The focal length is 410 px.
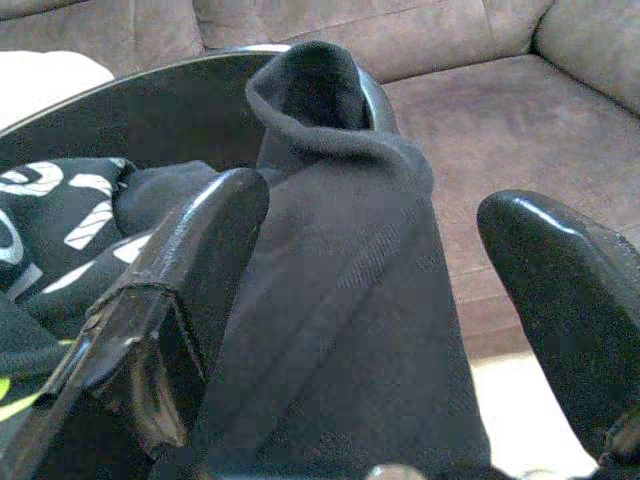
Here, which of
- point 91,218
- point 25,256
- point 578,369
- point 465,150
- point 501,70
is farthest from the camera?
point 501,70

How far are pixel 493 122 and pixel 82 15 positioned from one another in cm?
81.1

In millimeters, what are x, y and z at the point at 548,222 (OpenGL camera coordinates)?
(45, 3, -80)

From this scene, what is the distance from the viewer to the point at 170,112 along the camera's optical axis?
12.36 inches

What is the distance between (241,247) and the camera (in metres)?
0.088

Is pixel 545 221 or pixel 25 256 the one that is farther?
pixel 25 256

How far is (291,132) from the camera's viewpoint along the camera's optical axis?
0.128m

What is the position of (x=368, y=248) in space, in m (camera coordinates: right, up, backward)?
(0.012, -0.003, -0.102)

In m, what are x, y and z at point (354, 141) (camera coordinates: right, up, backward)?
(0.010, 0.027, -0.115)

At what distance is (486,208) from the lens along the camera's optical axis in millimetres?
101

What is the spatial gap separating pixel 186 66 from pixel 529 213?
11.06 inches

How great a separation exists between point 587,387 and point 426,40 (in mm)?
803

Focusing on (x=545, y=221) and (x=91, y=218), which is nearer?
(x=545, y=221)

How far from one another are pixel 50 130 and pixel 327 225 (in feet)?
0.911

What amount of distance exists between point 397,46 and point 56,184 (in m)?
0.724

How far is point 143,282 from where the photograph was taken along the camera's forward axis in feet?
0.205

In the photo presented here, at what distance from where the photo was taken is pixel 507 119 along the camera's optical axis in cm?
60.4

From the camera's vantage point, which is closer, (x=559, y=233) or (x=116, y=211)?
(x=559, y=233)

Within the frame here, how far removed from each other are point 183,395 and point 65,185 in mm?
148

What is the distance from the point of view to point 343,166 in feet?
0.424

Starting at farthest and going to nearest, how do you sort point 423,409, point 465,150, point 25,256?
point 465,150 → point 25,256 → point 423,409

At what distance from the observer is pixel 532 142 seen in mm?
554

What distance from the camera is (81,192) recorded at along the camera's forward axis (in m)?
0.173
